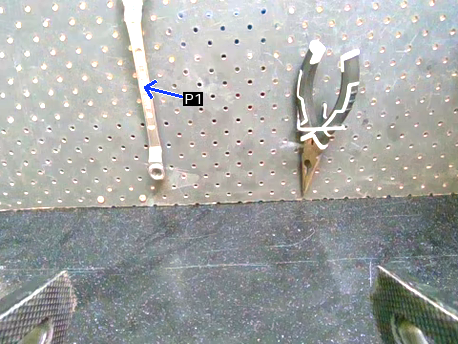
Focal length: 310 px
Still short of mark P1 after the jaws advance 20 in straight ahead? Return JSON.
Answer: {"result": false}
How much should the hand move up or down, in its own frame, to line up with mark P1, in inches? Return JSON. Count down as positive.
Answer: {"down_in": -0.5}
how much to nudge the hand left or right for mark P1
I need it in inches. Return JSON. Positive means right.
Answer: {"right_in": -3.3}
